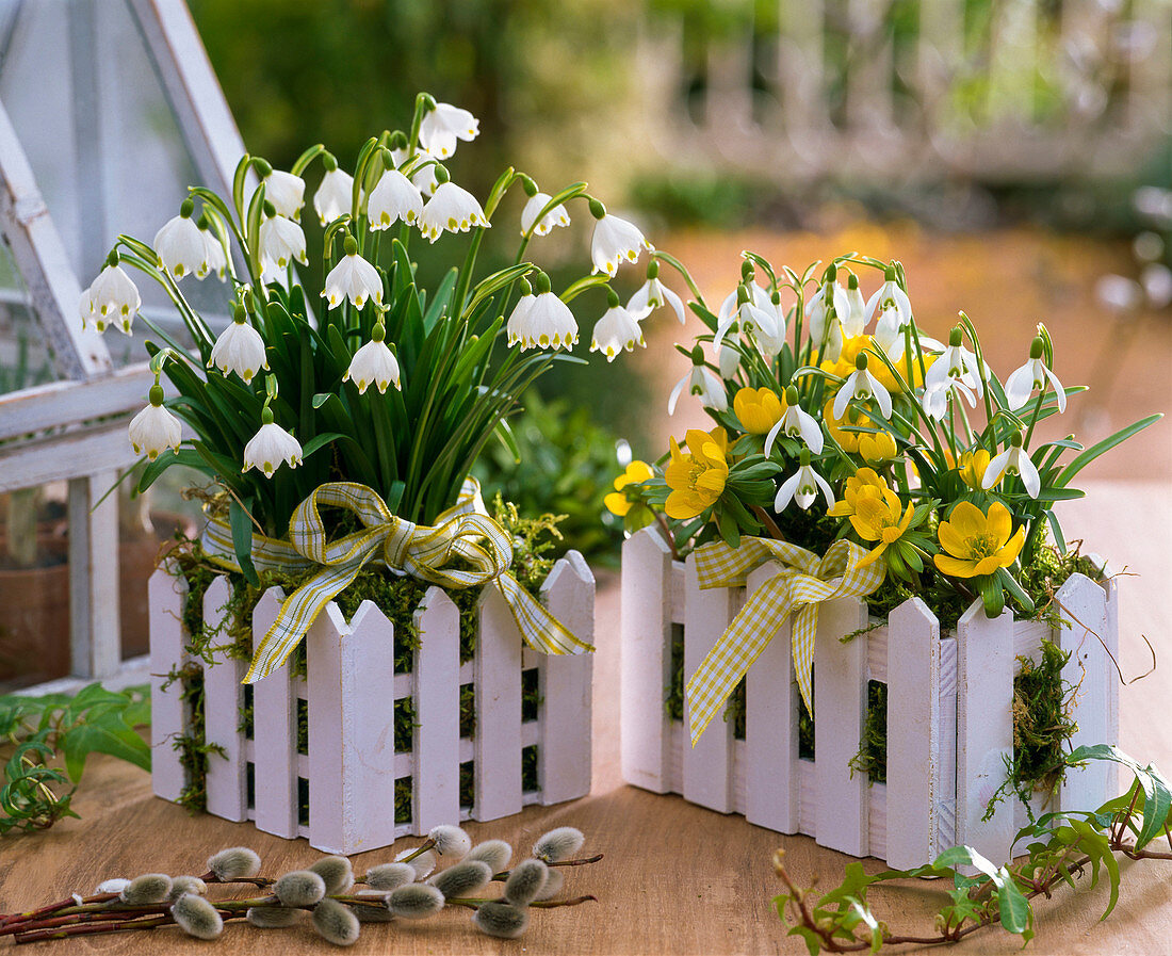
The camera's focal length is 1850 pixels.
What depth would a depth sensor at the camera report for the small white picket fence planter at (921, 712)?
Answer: about 27.2 inches
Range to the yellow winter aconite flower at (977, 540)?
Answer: about 26.7 inches
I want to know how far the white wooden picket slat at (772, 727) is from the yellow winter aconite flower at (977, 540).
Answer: about 4.7 inches
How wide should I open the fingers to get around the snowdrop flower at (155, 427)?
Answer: about 0.7 inches
